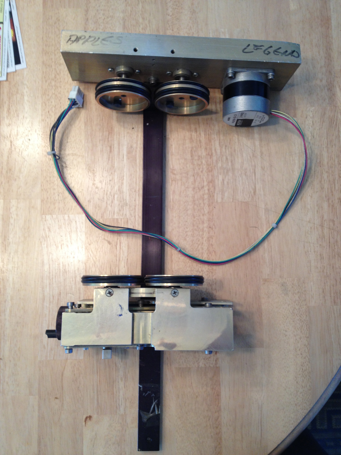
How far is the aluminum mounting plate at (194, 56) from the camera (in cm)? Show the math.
Opposite edges: (61, 54), (297, 67)
Physical size ≈ 28.9 cm
Size in pixels = √((297 − 61)² + (67 − 54)²) = 236 px
Focal length ≈ 460 px
Depth = focal length × physical size / size in pixels = 460 × 28.9 / 236 = 56.3 cm
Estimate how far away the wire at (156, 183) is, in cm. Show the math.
Opposite edges: (47, 152), (308, 167)
Physical size ≈ 32.3 cm
Size in pixels = √((308 − 47)² + (167 − 152)²) = 261 px
Depth = focal length × physical size / size in pixels = 460 × 32.3 / 261 = 56.9 cm
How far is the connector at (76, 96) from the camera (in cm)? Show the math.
Opposite edges: (76, 85), (76, 107)
Physical size ≈ 2.8 cm
Size in pixels = 107 − 85 = 22 px
Depth = focal length × physical size / size in pixels = 460 × 2.8 / 22 = 58.5 cm
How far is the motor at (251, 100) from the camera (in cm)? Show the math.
Opposite edges: (247, 68), (247, 127)
Physical size ≈ 7.2 cm
Size in pixels = 127 − 68 = 59 px
Depth = focal length × physical size / size in pixels = 460 × 7.2 / 59 = 56.1 cm
